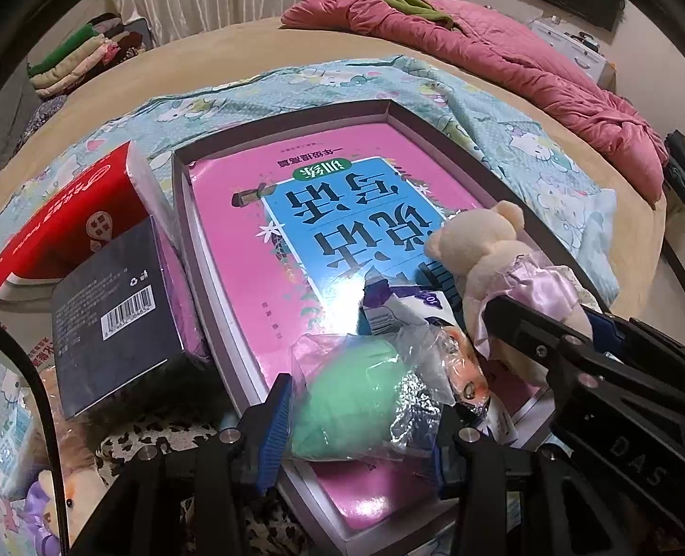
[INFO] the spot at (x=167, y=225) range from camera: 14.7 centimeters
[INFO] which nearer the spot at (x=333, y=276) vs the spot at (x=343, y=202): the spot at (x=333, y=276)
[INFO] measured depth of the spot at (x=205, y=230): 18.7 centimeters
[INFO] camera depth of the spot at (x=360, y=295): 16.6 centimeters
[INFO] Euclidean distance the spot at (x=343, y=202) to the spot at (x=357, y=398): 15.2 centimeters
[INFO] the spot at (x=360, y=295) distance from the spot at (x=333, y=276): 2.1 centimeters
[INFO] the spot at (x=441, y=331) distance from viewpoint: 12.4 centimeters
